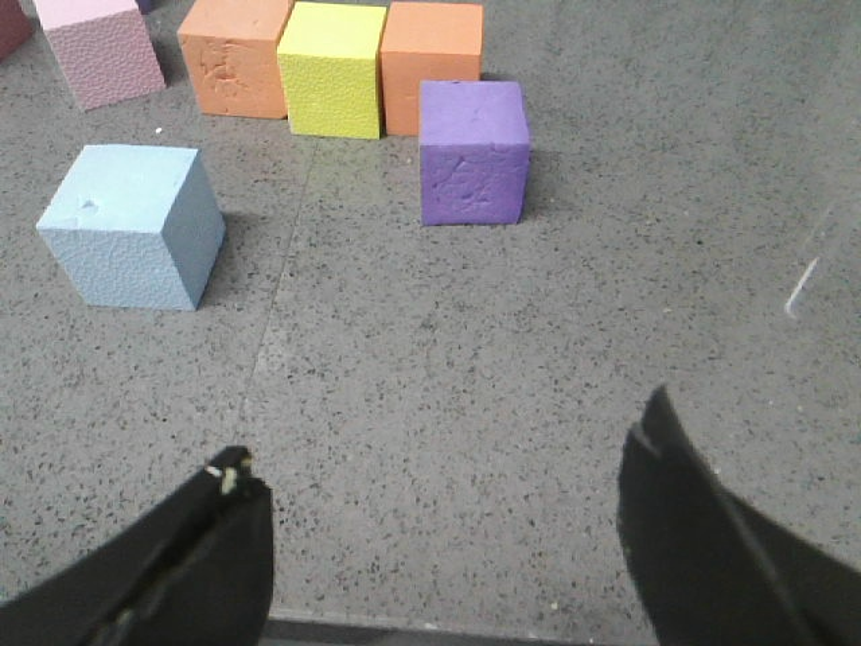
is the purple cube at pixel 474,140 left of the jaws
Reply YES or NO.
NO
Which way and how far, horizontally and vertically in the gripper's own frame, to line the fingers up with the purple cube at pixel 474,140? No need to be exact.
2 cm to the right; 3 cm up
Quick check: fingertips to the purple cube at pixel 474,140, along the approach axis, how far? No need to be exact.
26 cm
